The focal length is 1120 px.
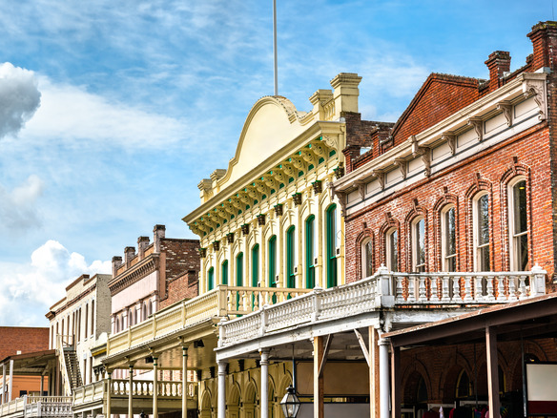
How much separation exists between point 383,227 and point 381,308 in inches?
339

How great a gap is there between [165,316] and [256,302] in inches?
115

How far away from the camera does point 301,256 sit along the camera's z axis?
3409 centimetres

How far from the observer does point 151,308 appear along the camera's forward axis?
5126cm

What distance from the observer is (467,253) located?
24807 mm

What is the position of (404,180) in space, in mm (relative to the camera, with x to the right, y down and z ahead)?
(3125, -696, 27674)

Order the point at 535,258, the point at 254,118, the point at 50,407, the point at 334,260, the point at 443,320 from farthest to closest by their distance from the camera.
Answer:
the point at 50,407 → the point at 254,118 → the point at 334,260 → the point at 535,258 → the point at 443,320

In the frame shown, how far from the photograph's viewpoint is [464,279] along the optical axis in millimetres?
21460

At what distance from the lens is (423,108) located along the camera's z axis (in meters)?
27.4

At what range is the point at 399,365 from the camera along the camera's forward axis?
66.7ft

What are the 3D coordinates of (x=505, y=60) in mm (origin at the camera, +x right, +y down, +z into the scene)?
(4806, -3147, 23700)

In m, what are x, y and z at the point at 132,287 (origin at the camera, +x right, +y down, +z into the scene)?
(-7.17, 3.86, 55.13)

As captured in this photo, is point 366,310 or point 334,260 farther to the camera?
point 334,260

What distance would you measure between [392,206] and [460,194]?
3.47 metres

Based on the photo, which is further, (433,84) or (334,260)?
(334,260)

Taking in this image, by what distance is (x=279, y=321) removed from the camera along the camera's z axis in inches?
991

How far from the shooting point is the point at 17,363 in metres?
68.1

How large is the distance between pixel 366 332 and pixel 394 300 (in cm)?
168

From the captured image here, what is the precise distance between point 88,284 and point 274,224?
28.3 m

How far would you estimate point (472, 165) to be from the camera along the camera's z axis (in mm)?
24555

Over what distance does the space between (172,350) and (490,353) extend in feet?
67.4

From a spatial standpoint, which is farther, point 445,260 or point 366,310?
point 445,260

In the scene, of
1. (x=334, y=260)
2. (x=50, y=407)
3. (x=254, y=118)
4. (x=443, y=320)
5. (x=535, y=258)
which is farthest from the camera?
(x=50, y=407)
